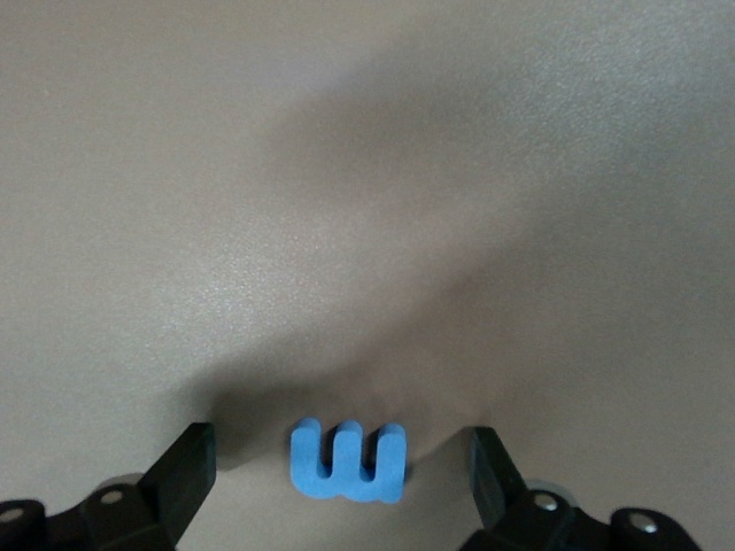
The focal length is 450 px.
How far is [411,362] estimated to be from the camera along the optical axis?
144 millimetres

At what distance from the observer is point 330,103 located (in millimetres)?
133

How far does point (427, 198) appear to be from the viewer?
13.6 cm

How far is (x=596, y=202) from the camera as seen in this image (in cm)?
13.5

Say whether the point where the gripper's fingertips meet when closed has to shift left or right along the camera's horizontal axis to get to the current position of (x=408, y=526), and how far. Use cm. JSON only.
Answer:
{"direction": "right", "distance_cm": 2.3}

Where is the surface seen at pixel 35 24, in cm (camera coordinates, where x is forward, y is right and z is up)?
(13.3, -10.1, 7.7)

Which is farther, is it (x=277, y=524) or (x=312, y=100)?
(x=277, y=524)

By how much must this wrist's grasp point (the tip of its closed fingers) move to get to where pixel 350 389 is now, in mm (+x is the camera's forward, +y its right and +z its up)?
(-18, 4, 26)

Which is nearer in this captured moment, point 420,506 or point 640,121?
point 640,121

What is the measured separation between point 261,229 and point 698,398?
15.0 cm

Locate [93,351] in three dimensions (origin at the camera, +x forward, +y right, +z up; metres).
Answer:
(0.147, -0.092, -0.024)

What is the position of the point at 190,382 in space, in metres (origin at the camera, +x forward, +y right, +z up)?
(0.147, -0.060, -0.034)

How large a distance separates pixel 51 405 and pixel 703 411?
21.7cm

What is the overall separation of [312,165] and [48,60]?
8.6 centimetres

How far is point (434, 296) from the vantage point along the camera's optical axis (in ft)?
0.461

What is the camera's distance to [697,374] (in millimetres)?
141

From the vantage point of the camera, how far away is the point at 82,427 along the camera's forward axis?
5.95 inches

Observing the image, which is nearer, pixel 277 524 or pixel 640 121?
pixel 640 121

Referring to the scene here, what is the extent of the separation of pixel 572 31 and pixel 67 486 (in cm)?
22.1

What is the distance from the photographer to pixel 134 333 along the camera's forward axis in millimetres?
146

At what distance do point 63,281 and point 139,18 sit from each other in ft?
0.280

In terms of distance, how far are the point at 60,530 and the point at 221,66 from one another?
0.128 meters

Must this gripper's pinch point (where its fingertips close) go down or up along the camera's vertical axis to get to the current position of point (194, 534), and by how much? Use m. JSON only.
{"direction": "down", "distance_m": 0.027}

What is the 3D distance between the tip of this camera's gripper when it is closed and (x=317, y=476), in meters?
0.022

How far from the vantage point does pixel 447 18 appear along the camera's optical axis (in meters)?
0.129
